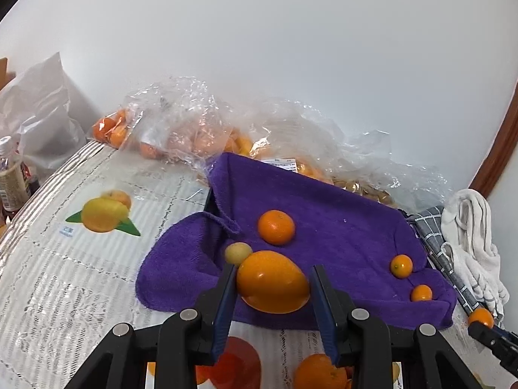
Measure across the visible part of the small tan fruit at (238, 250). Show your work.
True span ≈ 2.4 cm
Opposite edges: (227, 262), (246, 243)
Span in pixels = sqrt((246 - 227)^2 + (262 - 243)^2) = 27 px
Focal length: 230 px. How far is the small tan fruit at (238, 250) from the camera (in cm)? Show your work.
Depth = focal length * true span / span in pixels = 230 * 2.4 / 27 = 20.4 cm
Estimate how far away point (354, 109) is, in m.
0.41
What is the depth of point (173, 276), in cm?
14.9
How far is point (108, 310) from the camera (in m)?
0.13
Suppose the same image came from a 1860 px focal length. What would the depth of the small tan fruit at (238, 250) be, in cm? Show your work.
Depth = focal length * true span / span in pixels = 1860 * 2.4 / 27 = 165.3 cm
